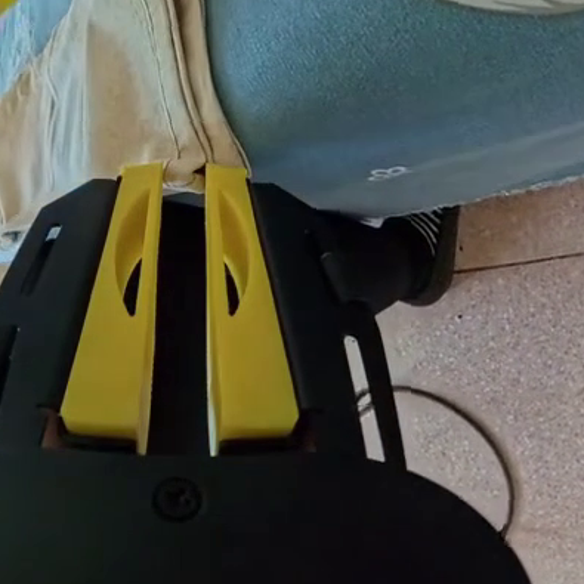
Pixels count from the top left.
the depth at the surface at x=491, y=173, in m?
0.340 m
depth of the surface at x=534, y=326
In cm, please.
87.7 cm
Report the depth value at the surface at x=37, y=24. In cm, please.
62.1 cm
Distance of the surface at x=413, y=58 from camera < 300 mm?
yes
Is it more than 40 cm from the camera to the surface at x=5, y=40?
yes
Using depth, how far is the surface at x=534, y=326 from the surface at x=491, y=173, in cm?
67.4 cm
